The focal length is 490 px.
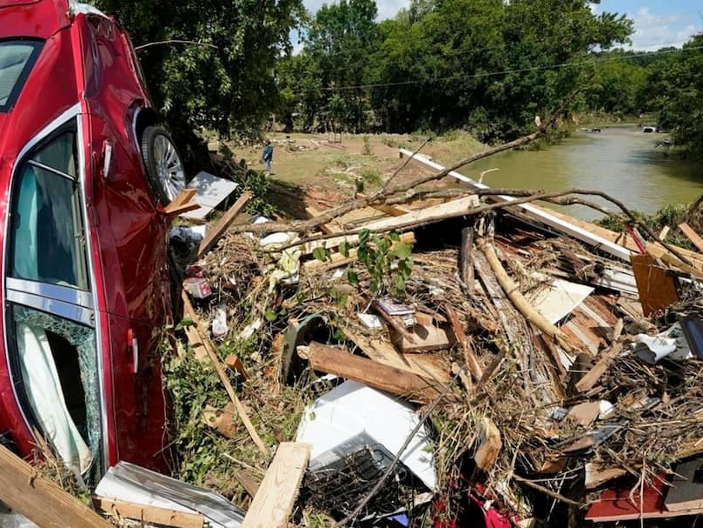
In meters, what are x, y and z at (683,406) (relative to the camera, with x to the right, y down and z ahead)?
(1.78, 0.77, 2.84)

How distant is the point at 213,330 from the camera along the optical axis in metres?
3.47

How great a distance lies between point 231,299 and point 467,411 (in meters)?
1.87

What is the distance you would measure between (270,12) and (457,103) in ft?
93.6

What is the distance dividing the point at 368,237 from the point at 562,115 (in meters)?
2.63

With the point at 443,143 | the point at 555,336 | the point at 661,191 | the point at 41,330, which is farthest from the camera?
the point at 443,143

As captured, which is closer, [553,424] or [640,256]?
[553,424]

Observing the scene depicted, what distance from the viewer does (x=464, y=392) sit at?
9.37 feet

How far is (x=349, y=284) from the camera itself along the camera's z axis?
368 centimetres

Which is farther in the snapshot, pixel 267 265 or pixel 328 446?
pixel 267 265

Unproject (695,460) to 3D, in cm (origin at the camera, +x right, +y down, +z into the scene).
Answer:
(163, 94, 252)

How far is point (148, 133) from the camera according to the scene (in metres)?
4.24

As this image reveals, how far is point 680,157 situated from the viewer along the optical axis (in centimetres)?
2721

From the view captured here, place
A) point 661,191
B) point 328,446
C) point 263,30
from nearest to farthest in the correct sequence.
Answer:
point 328,446, point 263,30, point 661,191

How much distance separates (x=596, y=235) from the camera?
16.6 feet

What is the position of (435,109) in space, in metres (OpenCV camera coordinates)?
(5.79, -10.93, 35.60)

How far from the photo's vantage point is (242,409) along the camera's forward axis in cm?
300

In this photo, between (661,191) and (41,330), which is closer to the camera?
(41,330)

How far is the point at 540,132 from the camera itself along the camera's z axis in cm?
481

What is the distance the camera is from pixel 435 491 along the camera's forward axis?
2602 mm

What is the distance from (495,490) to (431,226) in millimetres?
2576

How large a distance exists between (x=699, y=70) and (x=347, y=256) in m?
28.6

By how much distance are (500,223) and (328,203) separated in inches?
209
